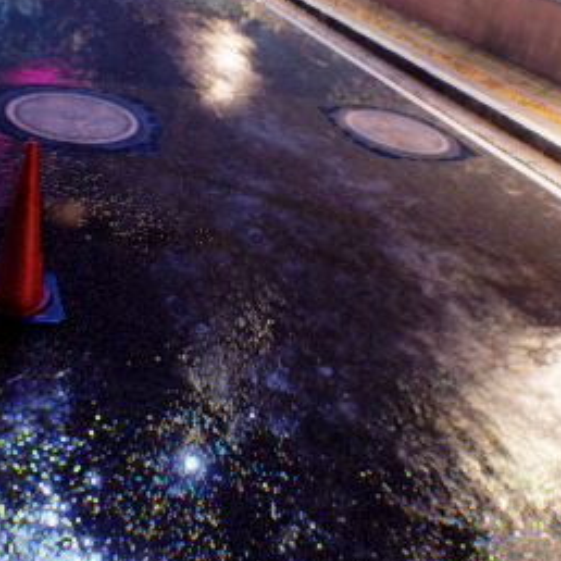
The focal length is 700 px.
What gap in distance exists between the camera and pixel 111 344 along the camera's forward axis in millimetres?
3293

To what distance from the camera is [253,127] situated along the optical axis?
20.1 feet

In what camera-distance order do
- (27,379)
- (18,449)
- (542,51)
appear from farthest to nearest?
(542,51) > (27,379) > (18,449)

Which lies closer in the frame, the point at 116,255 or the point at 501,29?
the point at 116,255

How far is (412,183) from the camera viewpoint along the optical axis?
5851 mm

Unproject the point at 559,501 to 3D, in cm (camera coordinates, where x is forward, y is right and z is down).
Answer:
(322, 115, 88)

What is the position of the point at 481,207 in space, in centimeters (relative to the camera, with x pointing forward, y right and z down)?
(576, 161, -64)

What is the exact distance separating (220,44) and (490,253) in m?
4.82

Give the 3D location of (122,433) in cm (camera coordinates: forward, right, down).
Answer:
(288, -64, 58)

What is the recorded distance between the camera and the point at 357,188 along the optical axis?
5507 millimetres

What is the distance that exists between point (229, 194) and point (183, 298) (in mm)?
1361

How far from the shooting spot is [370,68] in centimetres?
898

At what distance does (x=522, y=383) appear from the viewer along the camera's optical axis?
3.86 m

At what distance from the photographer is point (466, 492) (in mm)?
3117

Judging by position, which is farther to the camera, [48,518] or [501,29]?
[501,29]

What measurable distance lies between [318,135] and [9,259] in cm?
378

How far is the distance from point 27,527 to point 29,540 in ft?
0.16

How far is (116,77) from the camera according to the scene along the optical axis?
6433 millimetres

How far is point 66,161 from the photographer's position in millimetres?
4704

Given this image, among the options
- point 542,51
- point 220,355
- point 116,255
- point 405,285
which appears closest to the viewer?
point 220,355

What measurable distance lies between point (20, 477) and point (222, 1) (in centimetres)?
971

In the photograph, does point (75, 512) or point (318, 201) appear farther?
point (318, 201)

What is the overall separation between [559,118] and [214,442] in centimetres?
660
